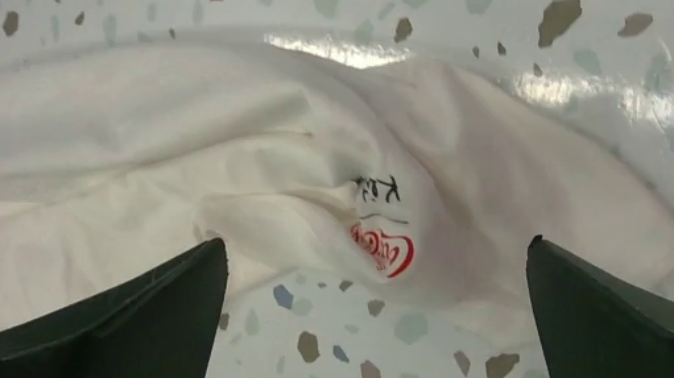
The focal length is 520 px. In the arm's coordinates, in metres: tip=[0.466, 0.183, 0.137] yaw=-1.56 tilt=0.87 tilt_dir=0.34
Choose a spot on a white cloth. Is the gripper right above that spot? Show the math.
White cloth: at (98, 162)
Where the gripper would land: (429, 226)
Offset right in the image: about -0.203 m
Offset up in the image: about 0.024 m
Image right, in the arm's axes = (cos(yaw), sin(yaw)) = (cos(-1.56), sin(-1.56)) = (0.011, -1.000)
Image up, in the arm's axes = (-sin(yaw), cos(yaw)) = (1.000, 0.011)
Move = offset right * image right + offset up * image up = -0.203 * (0.011, -1.000) + 0.024 * (1.000, 0.011) = (0.022, 0.203) m
New position = tip + move = (0.466, 0.183) + (0.022, 0.203) = (0.488, 0.386) m
Length of the move = sqrt(0.022^2 + 0.203^2) = 0.204 m
Lined up (within 0.02 m)? 0.204 >= 0.02, so no
